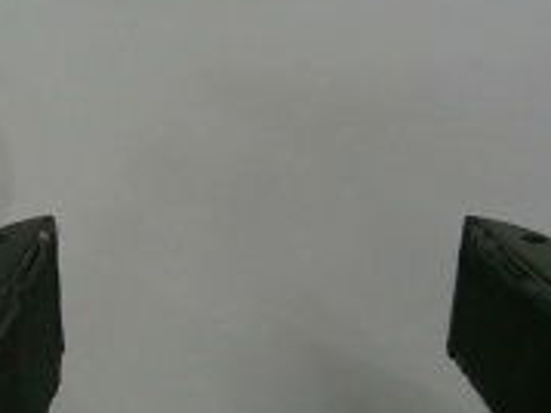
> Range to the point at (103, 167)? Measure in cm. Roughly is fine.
16 cm.
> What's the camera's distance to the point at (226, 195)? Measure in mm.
160 mm.
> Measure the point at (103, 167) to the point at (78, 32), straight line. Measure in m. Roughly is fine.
0.05 m.
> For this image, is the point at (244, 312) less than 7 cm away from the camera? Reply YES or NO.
NO.
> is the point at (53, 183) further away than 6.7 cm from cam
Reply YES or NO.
YES.
